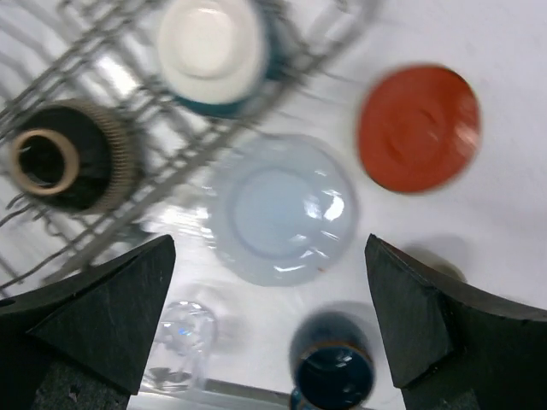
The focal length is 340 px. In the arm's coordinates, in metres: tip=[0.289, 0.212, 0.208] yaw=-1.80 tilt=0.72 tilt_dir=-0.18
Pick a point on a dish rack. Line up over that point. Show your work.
Dish rack: at (101, 36)
Going straight down, the gripper lands at: (284, 192)
Offset right in the picture ≈ -0.178 m
Offset up in the picture ≈ 0.151 m
Picture right, in the arm's axes = (cos(yaw), sin(yaw)) = (cos(-1.80), sin(-1.80)) = (-0.227, -0.974)
Picture up, in the arm's axes = (-sin(yaw), cos(yaw)) = (0.974, -0.227)
Move = offset right · picture right + offset up · picture up = -0.178 · (-0.227, -0.974) + 0.151 · (0.974, -0.227) = (0.187, 0.139) m
New position = tip + move = (0.289, 0.212) + (0.187, 0.139) = (0.476, 0.351) m
Distance to move = √(0.187² + 0.139²) = 0.233 m
Lined up already (within 0.02 m)? 0.233 ≥ 0.02, so no
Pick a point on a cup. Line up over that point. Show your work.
Cup: at (331, 363)
Going straight down, the gripper lands at: (284, 192)
Offset right in the picture ≈ 0.048 m
Offset up in the picture ≈ -0.162 m
Picture right, in the arm's axes = (cos(yaw), sin(yaw)) = (cos(-1.80), sin(-1.80)) = (-0.227, -0.974)
Picture up, in the arm's axes = (-sin(yaw), cos(yaw)) = (0.974, -0.227)
Move = offset right · picture right + offset up · picture up = 0.048 · (-0.227, -0.974) + (-0.162) · (0.974, -0.227) = (-0.169, -0.010) m
New position = tip + move = (0.289, 0.212) + (-0.169, -0.010) = (0.120, 0.202) m
Distance to move = √((-0.169)² + (-0.010)²) = 0.169 m
Lined up already (within 0.02 m)? 0.169 ≥ 0.02, so no
